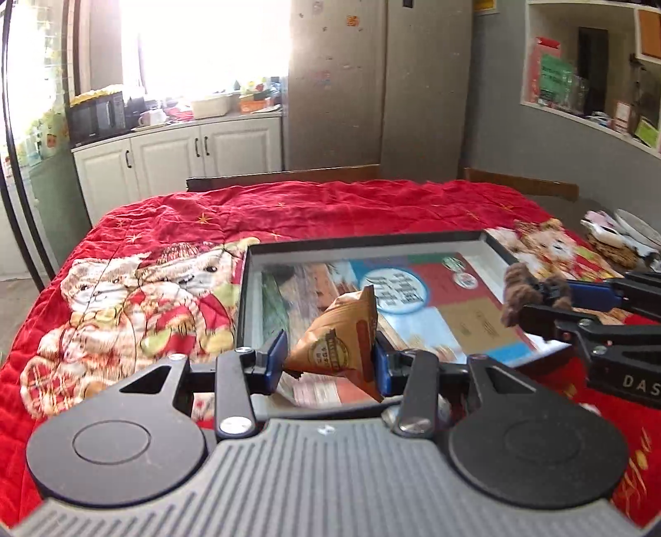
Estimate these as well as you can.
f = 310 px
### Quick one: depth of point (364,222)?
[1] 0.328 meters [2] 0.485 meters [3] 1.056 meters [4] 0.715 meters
[2]

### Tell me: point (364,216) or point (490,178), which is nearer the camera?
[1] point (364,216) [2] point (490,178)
[1]

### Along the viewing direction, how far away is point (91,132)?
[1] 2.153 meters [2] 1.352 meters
[2]

